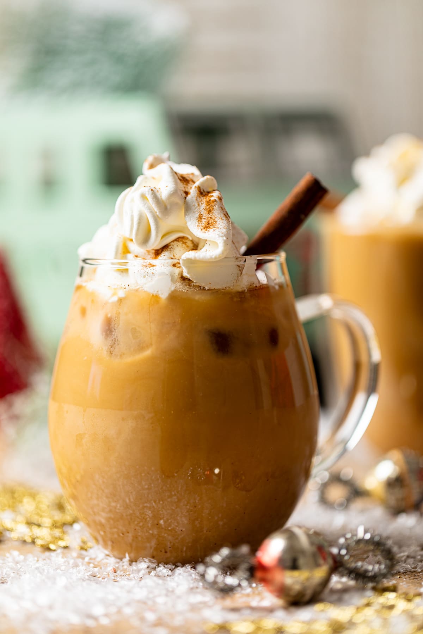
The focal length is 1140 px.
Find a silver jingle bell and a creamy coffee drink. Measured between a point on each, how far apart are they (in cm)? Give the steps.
Silver jingle bell: at (294, 564), depth ≈ 37.8 cm
Creamy coffee drink: at (182, 380), depth ≈ 39.9 cm
Offset in the image plane ≈ 7.1 cm
Depth offset = 39.9 - 37.8 = 2.1 cm
Total distance = sqrt(offset in the image plane^2 + depth offset^2) = sqrt(7.1^2 + 2.1^2) = 7.4 cm
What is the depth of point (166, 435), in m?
0.399
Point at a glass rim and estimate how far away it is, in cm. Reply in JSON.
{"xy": [163, 260], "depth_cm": 40.3}
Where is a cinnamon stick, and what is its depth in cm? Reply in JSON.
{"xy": [288, 217], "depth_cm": 44.5}
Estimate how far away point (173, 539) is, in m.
0.412
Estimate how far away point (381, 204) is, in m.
0.581
